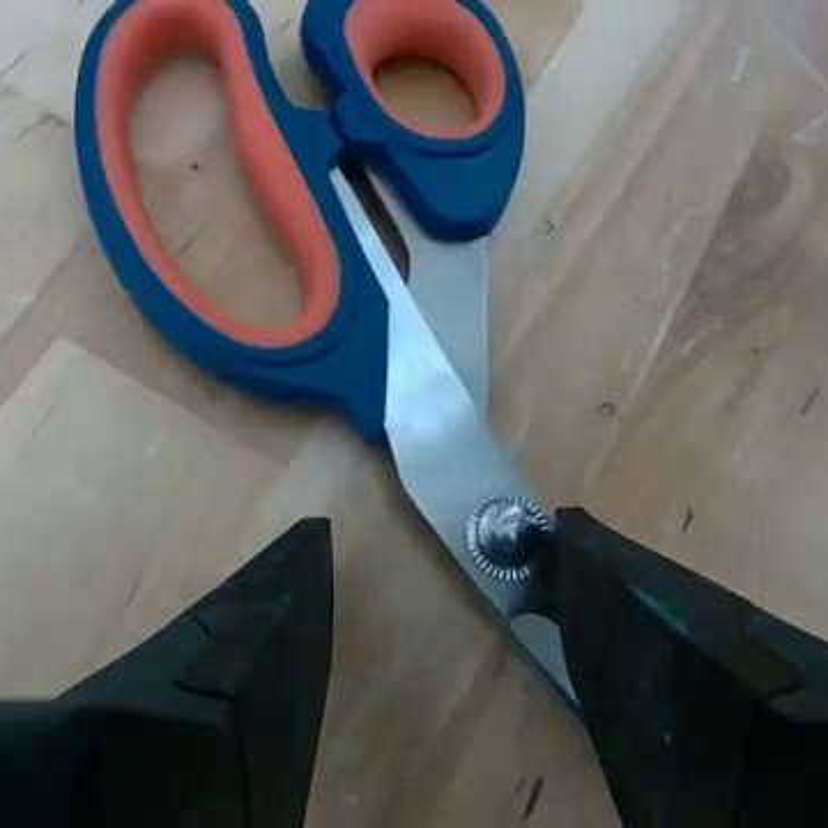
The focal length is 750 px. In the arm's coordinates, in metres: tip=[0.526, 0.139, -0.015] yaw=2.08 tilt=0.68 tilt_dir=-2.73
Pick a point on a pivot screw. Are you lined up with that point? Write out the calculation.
Pivot screw: at (504, 534)
Spot straight below the gripper: (438, 543)
Offset right in the image ≈ 0.004 m
Offset up in the image ≈ -0.003 m
Image right, in the arm's axes = (cos(yaw), sin(yaw)) = (cos(2.08), sin(2.08)) = (-0.487, 0.873)
Image up, in the arm's axes = (-sin(yaw), cos(yaw)) = (-0.873, -0.487)
Move = offset right · image right + offset up · image up = 0.004 · (-0.487, 0.873) + (-0.003) · (-0.873, -0.487) = (0.001, 0.005) m
Goal = tip + move = (0.526, 0.139) + (0.001, 0.005) = (0.527, 0.144) m
Length of the move = √(0.001² + 0.005²) = 0.005 m
Lined up (within 0.02 m)? 0.005 < 0.02, so yes
